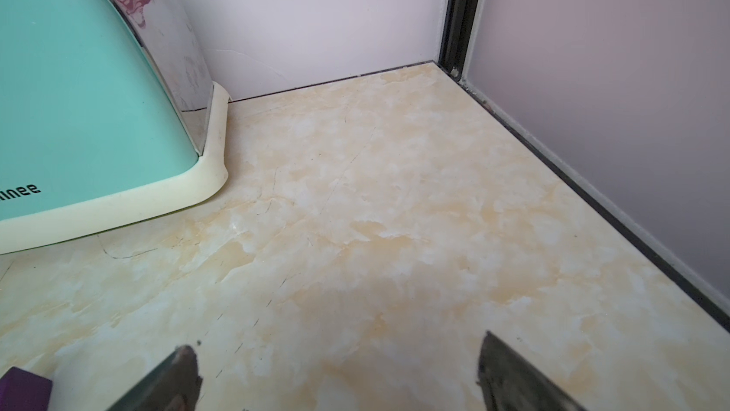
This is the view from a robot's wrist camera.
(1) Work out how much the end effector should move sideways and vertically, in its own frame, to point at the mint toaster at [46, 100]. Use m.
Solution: Move the gripper 0.188m to the left and 0.055m up.
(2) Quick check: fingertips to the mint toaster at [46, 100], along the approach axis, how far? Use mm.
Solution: 125mm or so.
